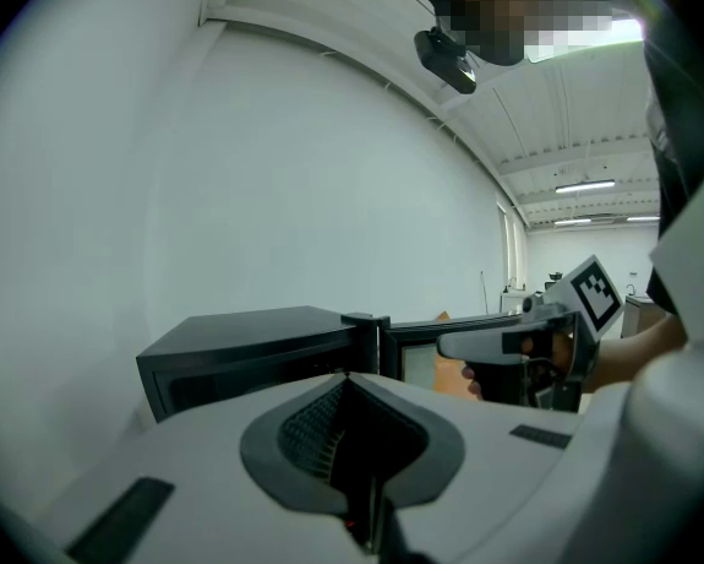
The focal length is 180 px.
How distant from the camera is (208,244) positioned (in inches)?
22.63

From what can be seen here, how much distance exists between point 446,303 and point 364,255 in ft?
3.09

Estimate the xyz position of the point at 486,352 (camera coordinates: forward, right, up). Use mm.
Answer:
(131, 114, -59)

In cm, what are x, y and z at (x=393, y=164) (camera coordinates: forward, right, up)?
(114.2, 28.9, 80.8)

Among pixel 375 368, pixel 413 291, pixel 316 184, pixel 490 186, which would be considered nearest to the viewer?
pixel 375 368

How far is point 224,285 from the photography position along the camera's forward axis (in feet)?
2.00

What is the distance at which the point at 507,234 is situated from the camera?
11.310 feet

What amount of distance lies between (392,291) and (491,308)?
6.976ft

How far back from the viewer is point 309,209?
2.654 ft

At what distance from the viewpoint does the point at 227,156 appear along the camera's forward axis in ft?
1.95

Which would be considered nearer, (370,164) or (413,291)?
(370,164)

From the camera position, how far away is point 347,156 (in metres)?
0.93

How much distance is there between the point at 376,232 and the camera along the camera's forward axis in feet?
3.39

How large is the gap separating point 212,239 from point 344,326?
0.62 meters

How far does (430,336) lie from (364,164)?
105.3 centimetres

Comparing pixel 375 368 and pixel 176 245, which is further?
pixel 176 245

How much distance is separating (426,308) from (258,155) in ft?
4.51

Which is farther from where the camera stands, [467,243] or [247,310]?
[467,243]

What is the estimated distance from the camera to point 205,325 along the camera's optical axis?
1.053 ft

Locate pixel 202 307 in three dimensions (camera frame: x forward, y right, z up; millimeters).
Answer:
(560, -544, -90)

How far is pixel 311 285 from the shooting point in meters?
0.81

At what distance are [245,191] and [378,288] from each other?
81.3cm

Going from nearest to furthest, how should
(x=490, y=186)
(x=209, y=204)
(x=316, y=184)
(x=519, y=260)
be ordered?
1. (x=209, y=204)
2. (x=316, y=184)
3. (x=490, y=186)
4. (x=519, y=260)
